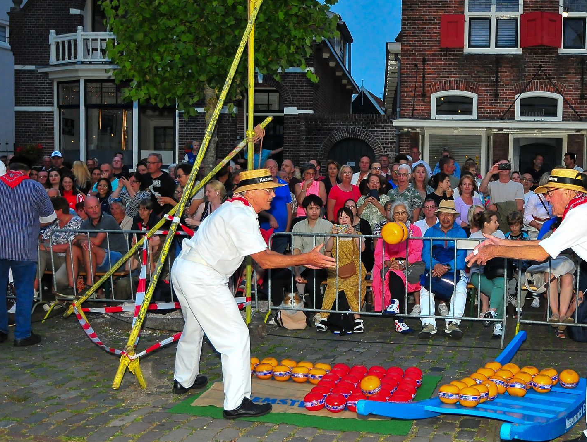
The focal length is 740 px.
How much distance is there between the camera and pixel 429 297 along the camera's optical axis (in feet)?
30.5

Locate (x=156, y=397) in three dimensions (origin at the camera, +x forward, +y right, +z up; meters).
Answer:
(6.86, -1.26, -1.63)

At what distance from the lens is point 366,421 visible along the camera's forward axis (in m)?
6.21

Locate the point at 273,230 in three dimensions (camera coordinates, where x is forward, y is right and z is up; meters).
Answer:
(10.25, -0.28, -0.14)

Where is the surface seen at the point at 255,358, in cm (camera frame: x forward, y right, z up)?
(802, -41, -149)

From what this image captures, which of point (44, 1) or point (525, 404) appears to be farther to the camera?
point (44, 1)

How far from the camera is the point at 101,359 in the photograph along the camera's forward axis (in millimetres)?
8183

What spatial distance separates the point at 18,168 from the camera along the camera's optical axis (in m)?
8.82

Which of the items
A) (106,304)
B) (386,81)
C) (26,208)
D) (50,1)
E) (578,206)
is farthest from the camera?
(386,81)

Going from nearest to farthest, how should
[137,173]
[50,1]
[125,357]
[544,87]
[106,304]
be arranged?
[125,357], [106,304], [137,173], [544,87], [50,1]

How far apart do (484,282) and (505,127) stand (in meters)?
11.5

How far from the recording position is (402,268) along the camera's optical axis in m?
9.41

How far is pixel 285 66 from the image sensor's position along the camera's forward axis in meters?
10.9

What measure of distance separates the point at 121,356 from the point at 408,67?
15.4m

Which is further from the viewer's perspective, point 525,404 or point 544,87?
point 544,87

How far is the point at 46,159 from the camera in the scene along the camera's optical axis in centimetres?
1515

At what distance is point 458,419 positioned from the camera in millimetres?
6299

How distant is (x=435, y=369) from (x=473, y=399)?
1757 mm

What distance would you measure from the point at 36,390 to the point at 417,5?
16.3 metres

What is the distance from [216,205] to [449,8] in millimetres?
13142

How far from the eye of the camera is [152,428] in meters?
6.06

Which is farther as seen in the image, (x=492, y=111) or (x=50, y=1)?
(x=50, y=1)

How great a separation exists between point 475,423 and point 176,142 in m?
18.0
